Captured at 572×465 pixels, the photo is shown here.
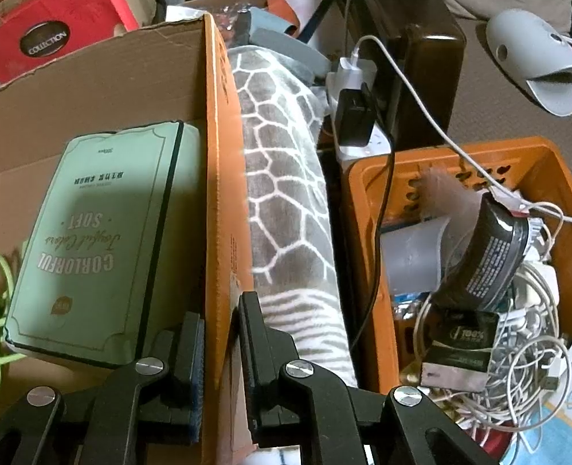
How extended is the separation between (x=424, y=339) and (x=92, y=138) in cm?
30.0

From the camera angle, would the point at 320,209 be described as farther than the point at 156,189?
Yes

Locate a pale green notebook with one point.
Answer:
(110, 239)

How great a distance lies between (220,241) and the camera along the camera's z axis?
119 millimetres

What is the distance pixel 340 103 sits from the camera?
0.412 metres

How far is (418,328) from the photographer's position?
29.2 cm

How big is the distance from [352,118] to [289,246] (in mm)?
257

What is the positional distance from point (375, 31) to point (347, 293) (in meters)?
0.330

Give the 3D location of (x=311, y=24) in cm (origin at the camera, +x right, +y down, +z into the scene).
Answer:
(6.1, -37.5, 56.4)

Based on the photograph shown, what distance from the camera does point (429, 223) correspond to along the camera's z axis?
0.962 ft

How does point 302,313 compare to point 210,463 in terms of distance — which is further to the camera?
point 302,313

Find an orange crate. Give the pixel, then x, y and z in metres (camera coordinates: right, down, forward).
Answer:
(362, 239), at (0.062, 0.006, 0.278)

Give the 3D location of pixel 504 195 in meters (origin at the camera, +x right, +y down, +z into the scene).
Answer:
(0.208, -0.030, 0.285)

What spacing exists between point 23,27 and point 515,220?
0.778 meters

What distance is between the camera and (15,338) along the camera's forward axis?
0.384 ft

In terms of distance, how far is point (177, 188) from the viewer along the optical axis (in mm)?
149

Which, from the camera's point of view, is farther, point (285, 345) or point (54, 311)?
point (54, 311)

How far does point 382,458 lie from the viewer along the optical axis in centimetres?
6.7

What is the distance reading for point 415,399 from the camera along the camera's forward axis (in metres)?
0.071
